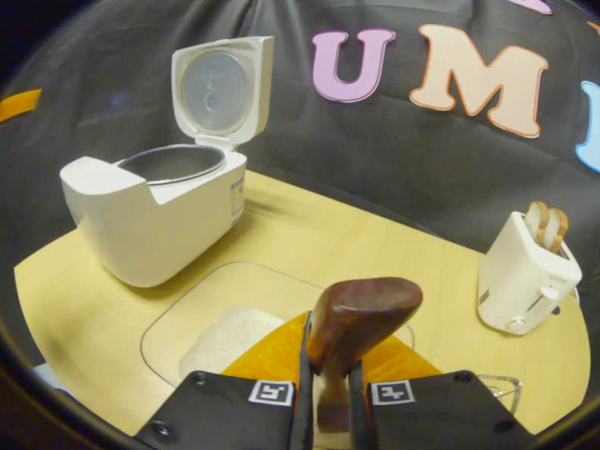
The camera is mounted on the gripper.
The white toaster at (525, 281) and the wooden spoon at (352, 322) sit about 30.7 centimetres from each other.
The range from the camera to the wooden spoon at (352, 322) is 6.6 centimetres.
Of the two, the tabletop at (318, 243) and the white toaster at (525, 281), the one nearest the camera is the white toaster.
